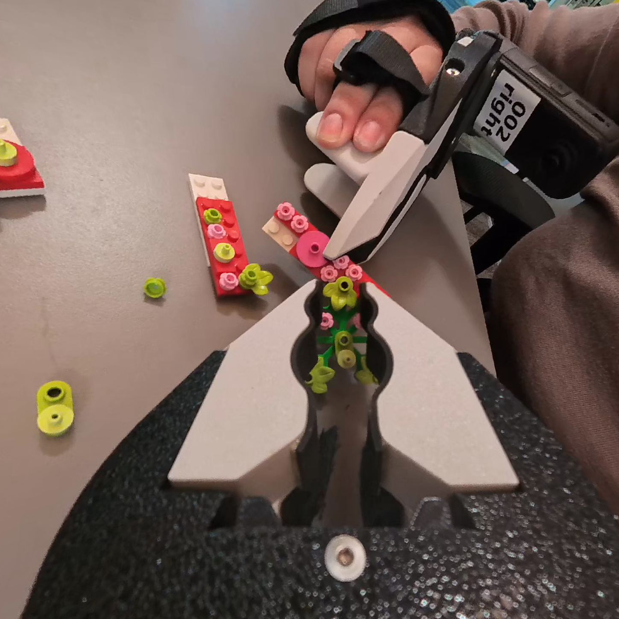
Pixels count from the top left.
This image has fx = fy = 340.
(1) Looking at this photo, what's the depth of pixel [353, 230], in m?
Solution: Around 0.148m
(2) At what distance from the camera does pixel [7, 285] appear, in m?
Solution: Around 0.119m
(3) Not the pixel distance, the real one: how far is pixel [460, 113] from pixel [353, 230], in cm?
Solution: Around 10.1cm
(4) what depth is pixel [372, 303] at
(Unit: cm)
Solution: Around 11.6cm
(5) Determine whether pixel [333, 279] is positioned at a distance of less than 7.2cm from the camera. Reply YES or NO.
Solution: NO
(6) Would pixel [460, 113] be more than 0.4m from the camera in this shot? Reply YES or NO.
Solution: NO
